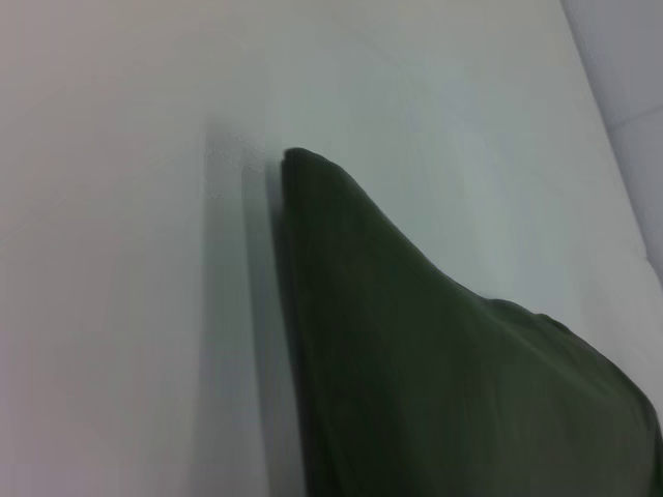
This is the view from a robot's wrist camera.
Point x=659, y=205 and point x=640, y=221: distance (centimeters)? Just about 2.7 centimeters.
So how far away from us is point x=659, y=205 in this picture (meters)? Around 0.763 meters.
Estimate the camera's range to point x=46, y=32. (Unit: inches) About 7.3 inches from the camera.
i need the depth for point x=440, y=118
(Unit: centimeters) The depth is 40.4 centimeters.
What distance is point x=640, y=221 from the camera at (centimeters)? That's 77.0 centimeters.
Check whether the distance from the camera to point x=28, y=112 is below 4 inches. No
